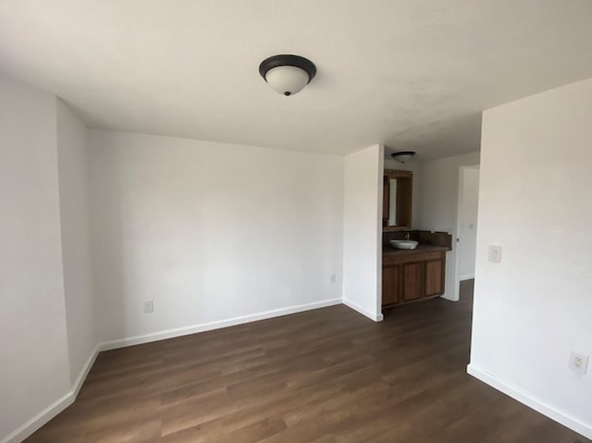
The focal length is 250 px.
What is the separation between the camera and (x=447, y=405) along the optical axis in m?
1.84

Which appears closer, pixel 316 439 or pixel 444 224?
pixel 316 439

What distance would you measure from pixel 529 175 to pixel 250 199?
105 inches

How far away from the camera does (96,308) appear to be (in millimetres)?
2573

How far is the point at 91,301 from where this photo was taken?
2496 mm

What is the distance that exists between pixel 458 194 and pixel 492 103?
2177 millimetres

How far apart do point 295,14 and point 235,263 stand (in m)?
2.64

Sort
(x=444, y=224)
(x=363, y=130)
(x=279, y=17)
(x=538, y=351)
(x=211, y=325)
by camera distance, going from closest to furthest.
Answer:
1. (x=279, y=17)
2. (x=538, y=351)
3. (x=363, y=130)
4. (x=211, y=325)
5. (x=444, y=224)

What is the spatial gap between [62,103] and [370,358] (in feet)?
11.1

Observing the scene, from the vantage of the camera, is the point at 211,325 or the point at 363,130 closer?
the point at 363,130

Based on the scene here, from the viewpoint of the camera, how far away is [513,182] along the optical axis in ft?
6.23

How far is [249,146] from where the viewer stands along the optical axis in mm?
3154

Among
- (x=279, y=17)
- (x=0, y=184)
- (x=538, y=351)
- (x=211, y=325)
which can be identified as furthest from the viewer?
(x=211, y=325)

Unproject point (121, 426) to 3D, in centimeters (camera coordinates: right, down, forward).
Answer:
(-119, 140, 170)

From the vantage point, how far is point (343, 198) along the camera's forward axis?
380 cm

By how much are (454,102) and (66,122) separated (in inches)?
118

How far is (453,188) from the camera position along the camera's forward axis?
12.7ft

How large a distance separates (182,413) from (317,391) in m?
1.02

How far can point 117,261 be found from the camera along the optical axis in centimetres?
265

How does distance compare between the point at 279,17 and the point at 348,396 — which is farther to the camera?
the point at 348,396

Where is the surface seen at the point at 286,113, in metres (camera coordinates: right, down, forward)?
(-0.08, -0.91, 2.13)

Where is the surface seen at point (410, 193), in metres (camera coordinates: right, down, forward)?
(1.96, -0.47, 4.24)

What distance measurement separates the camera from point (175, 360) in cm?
246
